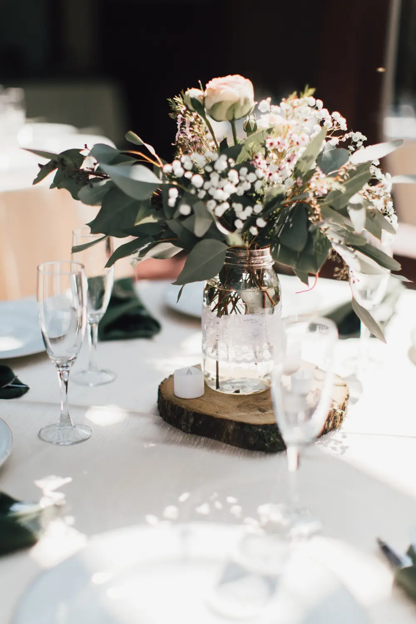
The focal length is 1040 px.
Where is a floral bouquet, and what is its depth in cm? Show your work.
Pixel: (241, 190)
Opposite edges: (37, 178), (391, 200)
Size in the image = √((391 − 37)² + (200 − 178)²) = 355 px
Physical size ≈ 38.1 cm
Distance from the camera = focal length × physical size ÷ size in the image = 1040 × 38.1 ÷ 355 = 111.6 cm
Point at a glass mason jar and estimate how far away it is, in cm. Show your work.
Pixel: (241, 322)
Opposite edges: (232, 393), (248, 249)
Size in the image = √((248 − 232)² + (393 − 249)²) = 145 px
Physical size ≈ 16.5 cm
Distance from the camera = focal length × physical size ÷ size in the image = 1040 × 16.5 ÷ 145 = 118.3 cm
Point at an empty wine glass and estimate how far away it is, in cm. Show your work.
Pixel: (300, 401)
Opposite edges: (293, 534), (306, 319)
Size in the image = √((306 − 293)² + (534 − 319)²) = 215 px
Physical size ≈ 19.5 cm
Distance from the camera = focal length × physical size ÷ size in the image = 1040 × 19.5 ÷ 215 = 94.3 cm
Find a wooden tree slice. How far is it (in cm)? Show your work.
Pixel: (237, 416)
Opposite edges: (159, 412), (342, 418)
Size in the image = √((342 − 159)² + (418 − 412)²) = 183 px
Physical size ≈ 20.4 cm
Distance from the camera = focal length × physical size ÷ size in the image = 1040 × 20.4 ÷ 183 = 115.9 cm
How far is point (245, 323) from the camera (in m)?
1.177
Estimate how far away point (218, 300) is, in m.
1.191
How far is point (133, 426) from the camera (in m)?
1.182
